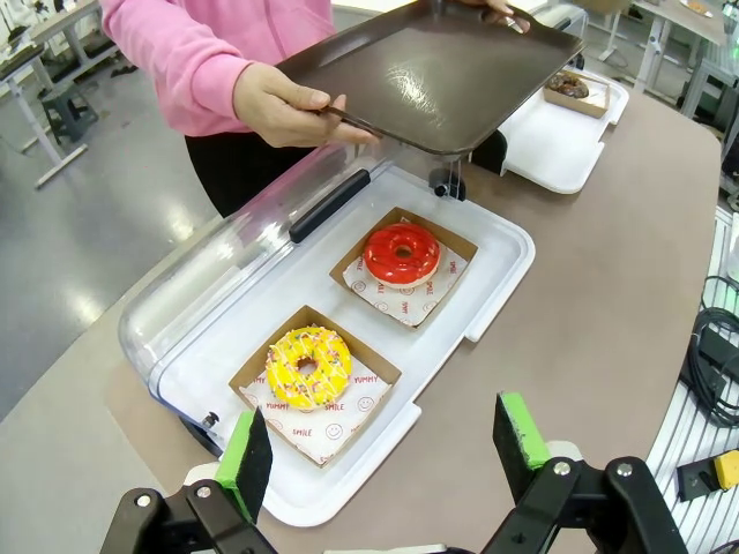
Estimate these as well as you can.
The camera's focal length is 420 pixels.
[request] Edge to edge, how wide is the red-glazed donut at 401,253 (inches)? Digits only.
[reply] 3.6
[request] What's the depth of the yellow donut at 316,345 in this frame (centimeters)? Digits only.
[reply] 44.4
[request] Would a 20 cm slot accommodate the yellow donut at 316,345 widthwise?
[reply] yes
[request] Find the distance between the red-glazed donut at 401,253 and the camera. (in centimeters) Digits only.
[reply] 51.8
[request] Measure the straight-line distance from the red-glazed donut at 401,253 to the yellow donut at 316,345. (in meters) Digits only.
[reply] 0.159
